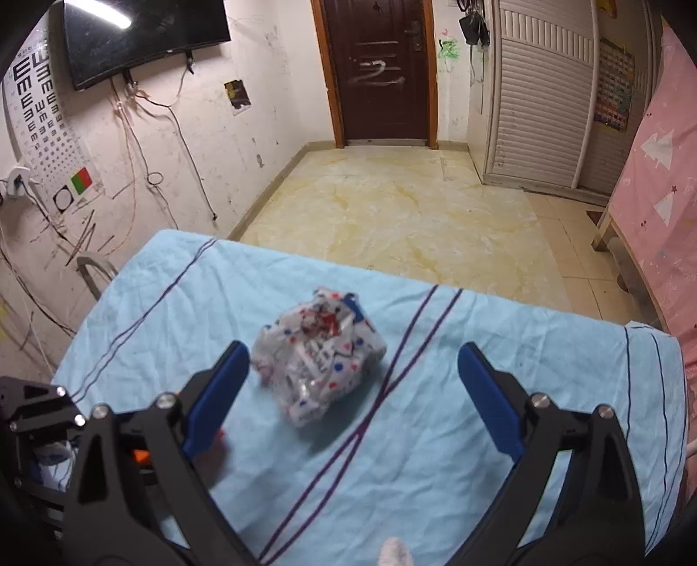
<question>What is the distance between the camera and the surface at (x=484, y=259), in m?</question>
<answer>1.185 m.</answer>
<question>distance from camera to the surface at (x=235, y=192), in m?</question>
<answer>1.436 m.</answer>
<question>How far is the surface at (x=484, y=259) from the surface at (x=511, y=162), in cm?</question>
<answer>84.2 cm.</answer>
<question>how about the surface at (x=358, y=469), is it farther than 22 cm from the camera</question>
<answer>No.</answer>
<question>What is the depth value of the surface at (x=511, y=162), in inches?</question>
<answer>57.1 in.</answer>
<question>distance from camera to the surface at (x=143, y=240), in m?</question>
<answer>0.834 m.</answer>
